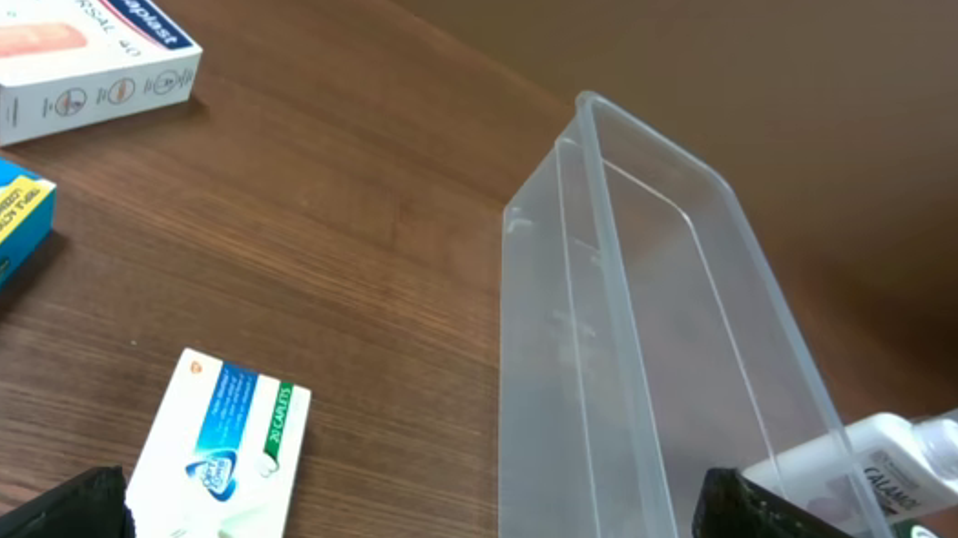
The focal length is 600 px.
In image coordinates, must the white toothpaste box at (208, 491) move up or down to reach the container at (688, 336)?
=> up
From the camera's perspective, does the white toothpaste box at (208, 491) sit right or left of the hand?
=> left
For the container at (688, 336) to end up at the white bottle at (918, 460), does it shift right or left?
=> right
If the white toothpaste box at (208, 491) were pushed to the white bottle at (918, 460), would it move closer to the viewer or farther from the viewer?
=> farther
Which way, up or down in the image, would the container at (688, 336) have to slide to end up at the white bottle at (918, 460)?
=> down
